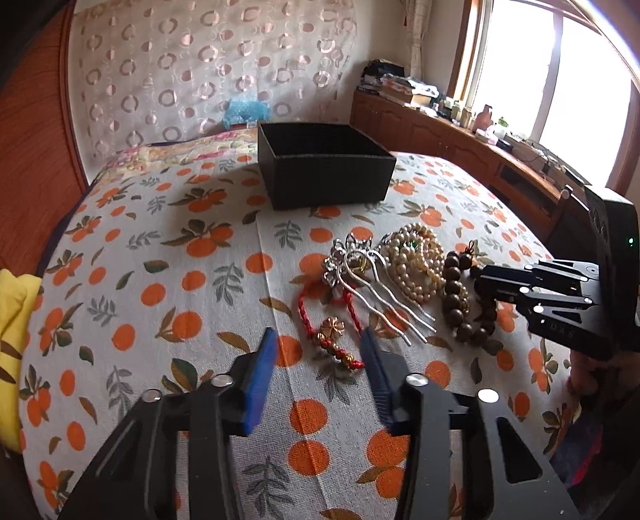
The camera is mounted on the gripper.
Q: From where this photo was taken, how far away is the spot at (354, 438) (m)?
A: 0.111 m.
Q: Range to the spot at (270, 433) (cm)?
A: Depth: 10.8 cm.
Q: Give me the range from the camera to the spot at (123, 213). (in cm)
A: Approximately 21.1 cm.
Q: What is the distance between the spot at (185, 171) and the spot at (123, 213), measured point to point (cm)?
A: They're about 10.6 cm apart.
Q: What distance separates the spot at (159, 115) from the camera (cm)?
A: I'd say 131.5 cm.
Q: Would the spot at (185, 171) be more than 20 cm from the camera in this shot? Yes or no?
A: yes
